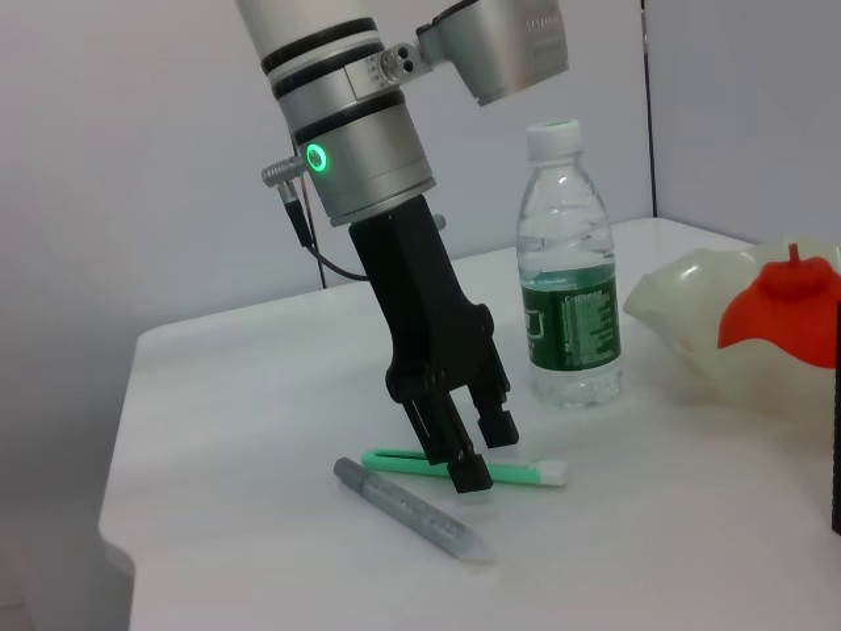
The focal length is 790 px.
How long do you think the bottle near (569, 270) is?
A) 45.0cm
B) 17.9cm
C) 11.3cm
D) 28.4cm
B
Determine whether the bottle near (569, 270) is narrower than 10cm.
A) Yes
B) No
A
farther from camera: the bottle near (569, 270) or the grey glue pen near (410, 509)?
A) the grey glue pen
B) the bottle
B
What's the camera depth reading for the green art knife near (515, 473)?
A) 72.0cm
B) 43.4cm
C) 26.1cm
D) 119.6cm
B
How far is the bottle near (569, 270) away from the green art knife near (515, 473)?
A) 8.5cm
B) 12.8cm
B
